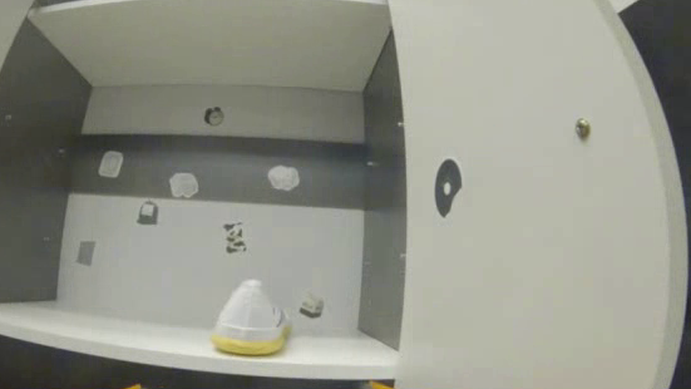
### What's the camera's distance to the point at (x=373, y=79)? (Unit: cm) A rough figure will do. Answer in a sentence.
From the lens, the point at (x=373, y=79) is about 60cm away.

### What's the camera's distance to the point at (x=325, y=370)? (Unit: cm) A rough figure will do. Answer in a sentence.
From the lens, the point at (x=325, y=370) is about 31cm away.

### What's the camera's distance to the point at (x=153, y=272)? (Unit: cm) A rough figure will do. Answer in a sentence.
From the lens, the point at (x=153, y=272) is about 55cm away.

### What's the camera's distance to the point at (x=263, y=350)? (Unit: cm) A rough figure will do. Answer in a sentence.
From the lens, the point at (x=263, y=350) is about 32cm away.

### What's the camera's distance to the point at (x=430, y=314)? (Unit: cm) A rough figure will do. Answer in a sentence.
From the lens, the point at (x=430, y=314) is about 27cm away.

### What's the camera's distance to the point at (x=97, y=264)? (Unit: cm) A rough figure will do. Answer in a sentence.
From the lens, the point at (x=97, y=264) is about 54cm away.

